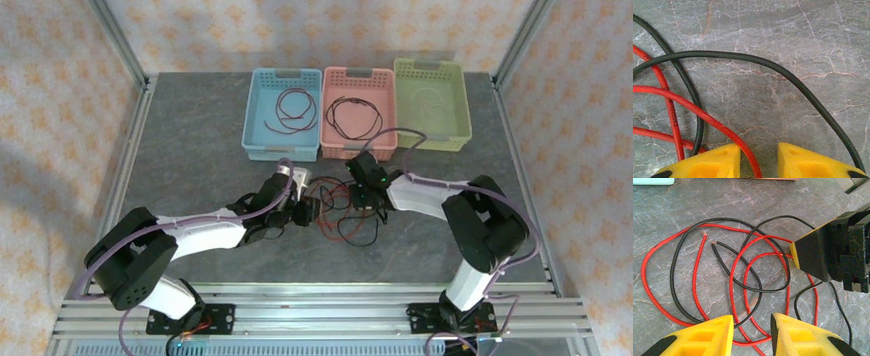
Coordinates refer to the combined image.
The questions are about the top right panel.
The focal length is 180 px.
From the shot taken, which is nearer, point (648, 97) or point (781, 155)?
point (781, 155)

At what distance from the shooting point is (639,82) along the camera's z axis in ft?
0.324

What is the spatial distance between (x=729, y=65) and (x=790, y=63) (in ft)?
0.103

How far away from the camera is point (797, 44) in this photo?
0.303 feet

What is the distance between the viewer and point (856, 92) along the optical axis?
0.299 ft

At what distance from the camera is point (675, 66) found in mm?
95

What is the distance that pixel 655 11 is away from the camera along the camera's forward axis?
0.097m

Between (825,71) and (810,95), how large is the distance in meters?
0.015

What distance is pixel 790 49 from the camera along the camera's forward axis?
0.093 m

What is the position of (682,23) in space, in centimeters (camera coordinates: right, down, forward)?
(-3.6, -3.4, 9.6)

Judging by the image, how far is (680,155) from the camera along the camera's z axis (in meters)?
0.095

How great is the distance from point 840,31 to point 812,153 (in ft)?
0.202

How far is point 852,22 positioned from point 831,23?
0.010 metres

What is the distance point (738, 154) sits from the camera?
0.081 metres

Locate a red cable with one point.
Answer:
(715, 123)

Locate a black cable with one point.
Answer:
(795, 81)

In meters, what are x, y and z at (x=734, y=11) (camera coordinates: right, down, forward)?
(-0.009, -0.040, 0.094)
